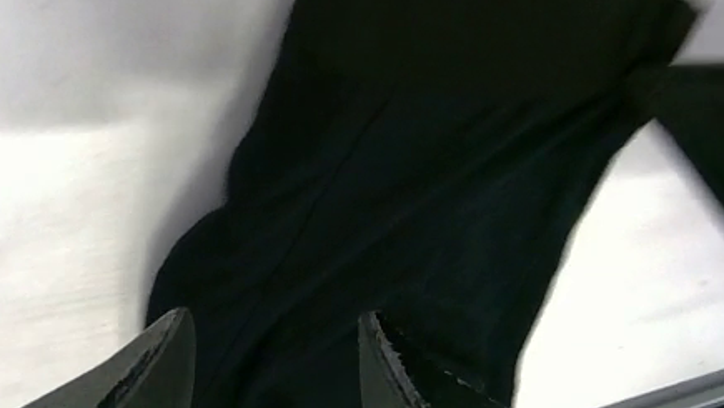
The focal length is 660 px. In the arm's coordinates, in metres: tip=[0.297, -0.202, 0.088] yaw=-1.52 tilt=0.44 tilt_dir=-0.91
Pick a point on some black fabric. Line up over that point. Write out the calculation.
Black fabric: pixel (443, 122)
Spot straight below the gripper: (199, 163)
Offset right in the image: about 0.086 m
Offset up in the image: about 0.002 m
Image right, in the arm's axes = (cos(yaw), sin(yaw)) = (cos(-1.52), sin(-1.52)) = (0.051, -0.999)
Image up, in the arm's axes = (-sin(yaw), cos(yaw)) = (0.999, 0.051)
Move = offset right * image right + offset up * image up = 0.086 * (0.051, -0.999) + 0.002 * (0.999, 0.051) = (0.006, -0.086) m
Goal = tip + move = (0.297, -0.202) + (0.006, -0.086) = (0.303, -0.288) m
Length of the move = sqrt(0.006^2 + (-0.086)^2) = 0.086 m
Lined up to begin with (within 0.02 m)? 0.086 >= 0.02, so no
